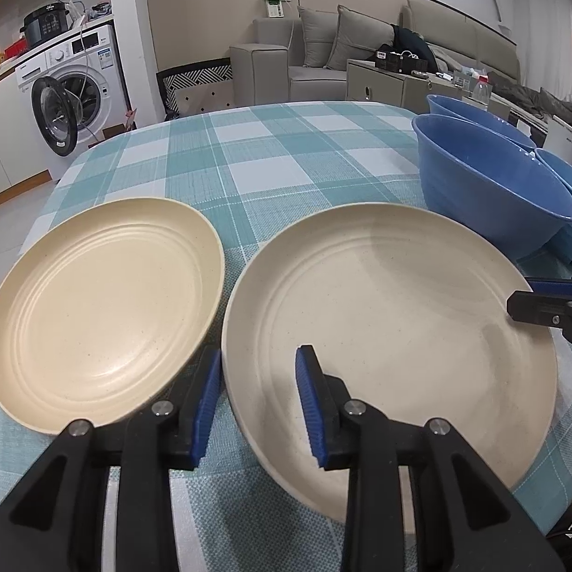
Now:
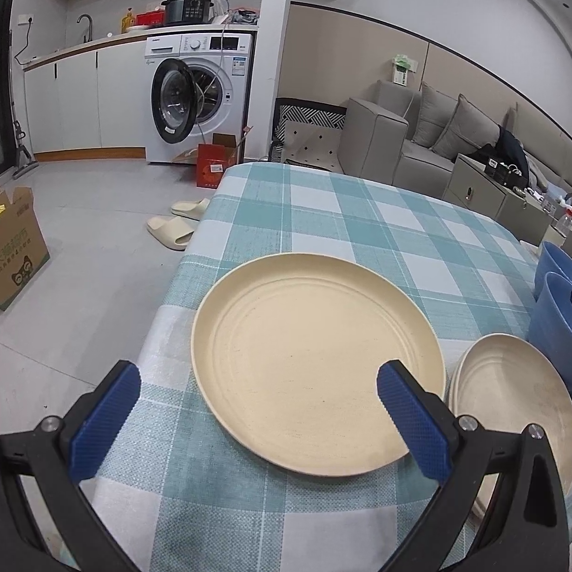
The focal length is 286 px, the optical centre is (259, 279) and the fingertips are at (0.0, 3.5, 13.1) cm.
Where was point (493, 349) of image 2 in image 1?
[350, 228]
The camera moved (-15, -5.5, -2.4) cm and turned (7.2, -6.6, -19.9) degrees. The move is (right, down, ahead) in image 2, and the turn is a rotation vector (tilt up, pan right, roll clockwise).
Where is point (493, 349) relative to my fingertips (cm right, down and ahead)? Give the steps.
In image 1: (350, 228)
Lens distortion: too large to triangulate
Depth by eye ≈ 20.8 cm
Right of the camera ≈ 23.5 cm
Down from the camera ≈ 7.0 cm
From the fingertips = (right, down, depth) - fingertips = (23.5, 7.0, 20.8) - (0.0, 3.5, 13.1) = (23.5, 3.5, 7.7) cm
Between the fingers? no
